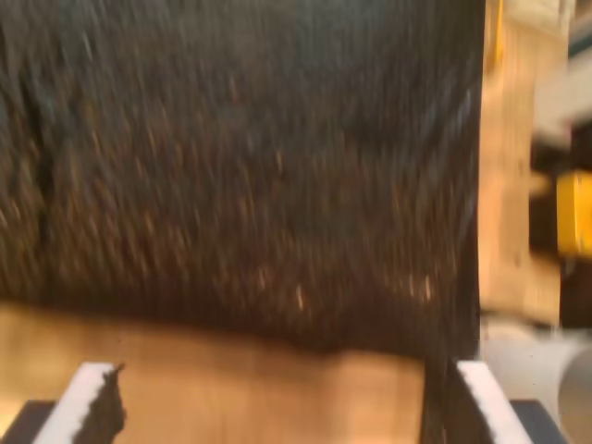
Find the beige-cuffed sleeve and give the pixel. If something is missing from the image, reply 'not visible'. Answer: not visible
